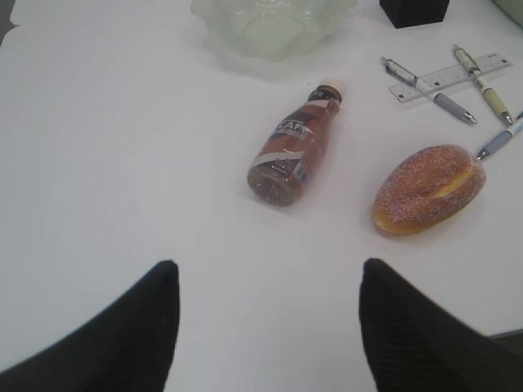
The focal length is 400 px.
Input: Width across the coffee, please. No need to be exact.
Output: Approximately 2 inches.
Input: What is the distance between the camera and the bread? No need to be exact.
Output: Approximately 14 inches.
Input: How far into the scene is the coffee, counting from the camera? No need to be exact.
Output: Approximately 15 inches.
